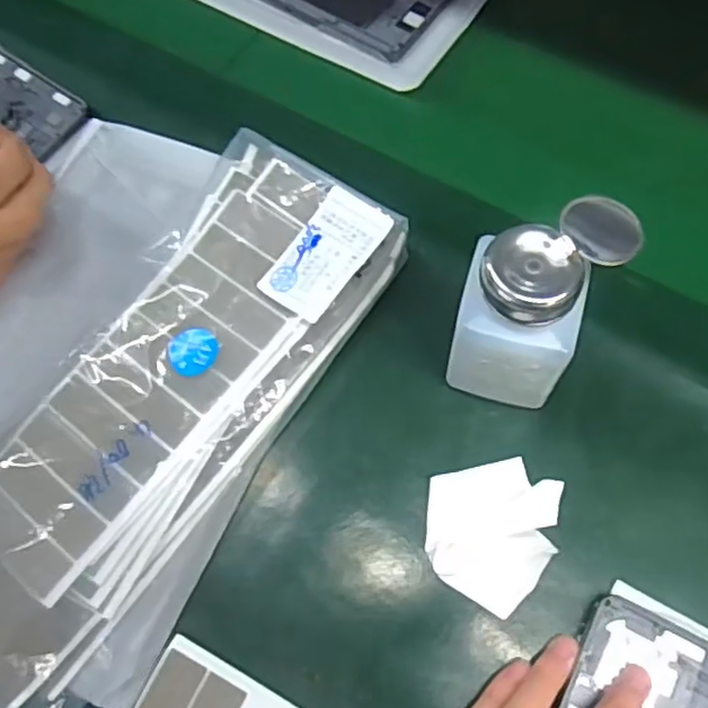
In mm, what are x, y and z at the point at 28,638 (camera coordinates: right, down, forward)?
(-146, 128, 306)

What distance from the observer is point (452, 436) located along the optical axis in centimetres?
35.7

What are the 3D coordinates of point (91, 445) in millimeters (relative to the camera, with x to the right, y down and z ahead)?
(-127, 45, 332)

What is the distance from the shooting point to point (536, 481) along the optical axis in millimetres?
344

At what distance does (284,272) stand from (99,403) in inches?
4.47

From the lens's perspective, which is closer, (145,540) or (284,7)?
(145,540)

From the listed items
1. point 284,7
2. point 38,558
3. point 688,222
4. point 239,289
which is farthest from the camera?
point 284,7

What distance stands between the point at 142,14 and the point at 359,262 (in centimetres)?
27.1

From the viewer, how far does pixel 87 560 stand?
0.32 m

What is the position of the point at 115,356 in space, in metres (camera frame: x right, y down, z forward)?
(-0.122, 0.001, 0.350)

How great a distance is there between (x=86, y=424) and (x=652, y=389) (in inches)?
11.32

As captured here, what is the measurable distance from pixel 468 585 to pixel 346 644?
0.06 meters

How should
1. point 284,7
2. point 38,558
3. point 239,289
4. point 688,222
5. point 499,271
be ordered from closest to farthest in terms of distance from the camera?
1. point 499,271
2. point 38,558
3. point 239,289
4. point 688,222
5. point 284,7

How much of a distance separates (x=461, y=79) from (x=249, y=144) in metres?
0.15

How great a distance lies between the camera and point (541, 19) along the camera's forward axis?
57.5 cm

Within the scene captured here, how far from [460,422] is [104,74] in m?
0.33

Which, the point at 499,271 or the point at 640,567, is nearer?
the point at 499,271

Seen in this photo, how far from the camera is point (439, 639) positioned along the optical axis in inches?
12.61

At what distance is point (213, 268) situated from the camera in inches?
14.40

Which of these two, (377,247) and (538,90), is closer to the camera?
(377,247)

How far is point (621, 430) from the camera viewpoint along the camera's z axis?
1.143 ft

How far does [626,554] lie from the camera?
0.33 metres

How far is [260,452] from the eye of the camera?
0.35 metres
